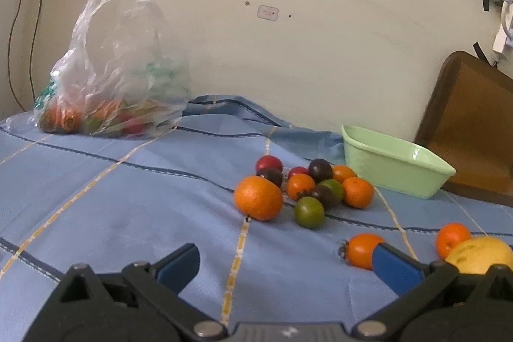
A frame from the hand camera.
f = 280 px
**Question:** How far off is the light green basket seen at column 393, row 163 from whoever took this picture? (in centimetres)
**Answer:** About 34.4 cm.

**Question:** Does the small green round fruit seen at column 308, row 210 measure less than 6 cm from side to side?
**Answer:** Yes

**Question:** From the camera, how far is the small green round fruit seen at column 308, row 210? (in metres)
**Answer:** Roughly 0.233 m.

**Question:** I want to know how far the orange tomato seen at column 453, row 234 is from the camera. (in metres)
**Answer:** The orange tomato seen at column 453, row 234 sits about 0.225 m away.

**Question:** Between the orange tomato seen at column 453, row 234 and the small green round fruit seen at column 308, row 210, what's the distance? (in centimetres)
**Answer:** 14.0 cm or so.

